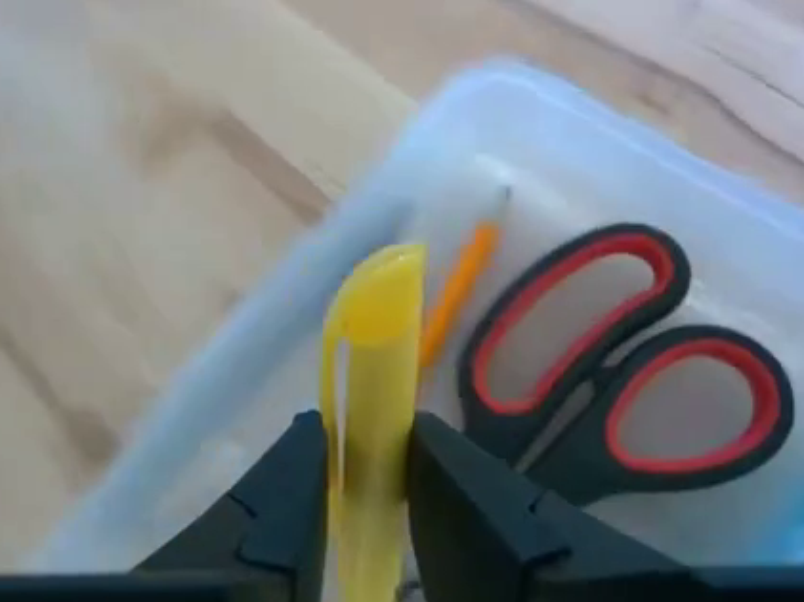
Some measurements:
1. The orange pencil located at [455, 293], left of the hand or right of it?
right
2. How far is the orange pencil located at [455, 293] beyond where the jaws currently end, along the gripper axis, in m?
0.084 meters
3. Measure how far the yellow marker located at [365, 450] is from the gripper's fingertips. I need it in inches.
0.4 inches
